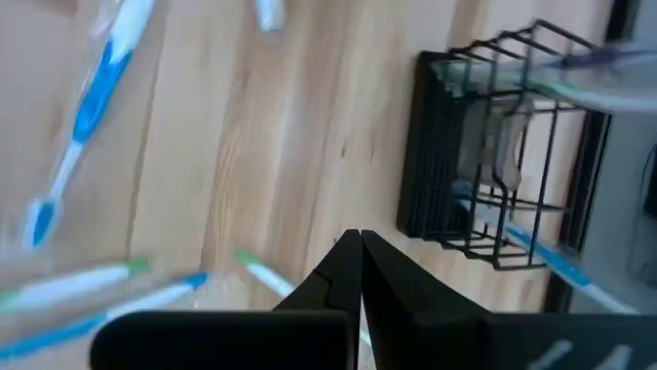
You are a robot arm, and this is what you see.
* **the spot at x=140, y=290 camera range:** 9 inches
* **the spot at x=129, y=60 depth (from camera):** 8 inches
* **viewer distance to the spot at x=389, y=145:** 11 inches
